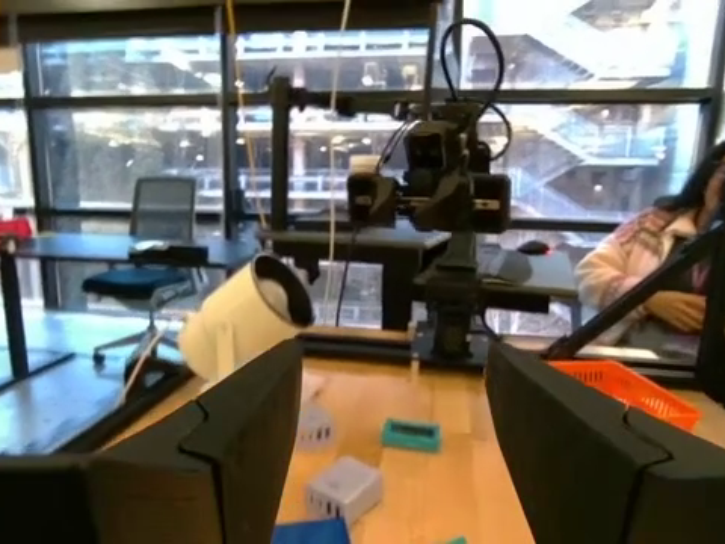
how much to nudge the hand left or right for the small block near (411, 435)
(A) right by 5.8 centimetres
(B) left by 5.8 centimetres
A
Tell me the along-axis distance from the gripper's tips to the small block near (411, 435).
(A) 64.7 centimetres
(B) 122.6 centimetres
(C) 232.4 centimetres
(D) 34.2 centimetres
D
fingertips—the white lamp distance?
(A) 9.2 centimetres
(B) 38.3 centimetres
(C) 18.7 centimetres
B
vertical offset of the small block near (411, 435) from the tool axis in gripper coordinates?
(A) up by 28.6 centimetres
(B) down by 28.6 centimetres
B
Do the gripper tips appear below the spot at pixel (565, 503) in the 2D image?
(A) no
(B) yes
A
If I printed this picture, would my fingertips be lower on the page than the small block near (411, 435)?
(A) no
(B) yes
A
